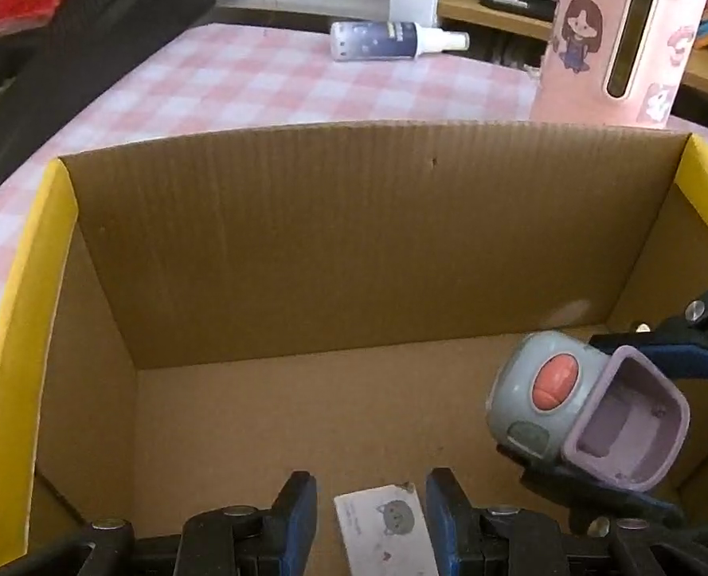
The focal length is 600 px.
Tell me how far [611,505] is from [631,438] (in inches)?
0.99

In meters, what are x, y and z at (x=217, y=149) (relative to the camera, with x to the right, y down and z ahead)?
(-0.044, -0.045, 0.186)

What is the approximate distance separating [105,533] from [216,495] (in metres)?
0.143

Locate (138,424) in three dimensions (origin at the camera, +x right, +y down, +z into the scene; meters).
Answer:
(-0.094, 0.057, 0.242)

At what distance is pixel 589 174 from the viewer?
8.29 inches

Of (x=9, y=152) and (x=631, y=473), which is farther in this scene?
(x=9, y=152)

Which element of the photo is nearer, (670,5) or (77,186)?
(77,186)

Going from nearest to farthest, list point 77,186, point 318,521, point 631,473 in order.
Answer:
point 631,473, point 77,186, point 318,521

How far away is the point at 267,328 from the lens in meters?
0.250

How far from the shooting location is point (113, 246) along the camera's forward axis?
20.3 centimetres

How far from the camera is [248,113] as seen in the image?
420 millimetres

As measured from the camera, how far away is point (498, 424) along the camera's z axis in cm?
16.9

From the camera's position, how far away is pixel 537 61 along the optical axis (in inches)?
20.18

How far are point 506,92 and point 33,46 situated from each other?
0.402m

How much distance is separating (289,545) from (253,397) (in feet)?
0.521

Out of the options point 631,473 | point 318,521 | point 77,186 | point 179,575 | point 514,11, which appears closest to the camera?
point 179,575

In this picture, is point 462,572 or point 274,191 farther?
point 274,191

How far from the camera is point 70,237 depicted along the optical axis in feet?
0.586

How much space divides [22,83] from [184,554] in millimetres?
460

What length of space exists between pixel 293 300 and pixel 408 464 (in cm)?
8.1

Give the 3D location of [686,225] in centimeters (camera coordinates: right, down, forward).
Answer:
(13.2, -2.7, 21.0)

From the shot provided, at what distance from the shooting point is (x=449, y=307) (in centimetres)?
25.6

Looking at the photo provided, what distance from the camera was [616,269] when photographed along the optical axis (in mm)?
252
